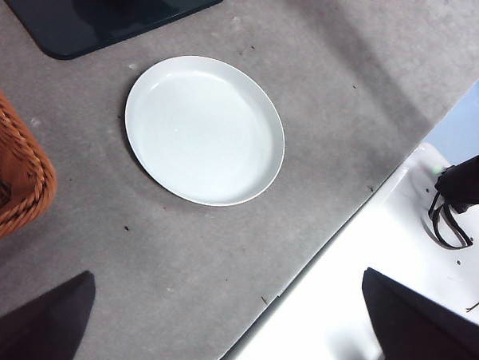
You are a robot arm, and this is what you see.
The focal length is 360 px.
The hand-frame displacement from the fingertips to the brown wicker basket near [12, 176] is 185 mm left, 24 mm down and 188 mm forward.
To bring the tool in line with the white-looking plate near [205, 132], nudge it left.
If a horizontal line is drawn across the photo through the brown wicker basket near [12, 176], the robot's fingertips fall below it.
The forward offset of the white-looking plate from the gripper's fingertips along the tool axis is 316 mm.
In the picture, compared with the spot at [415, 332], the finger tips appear higher.
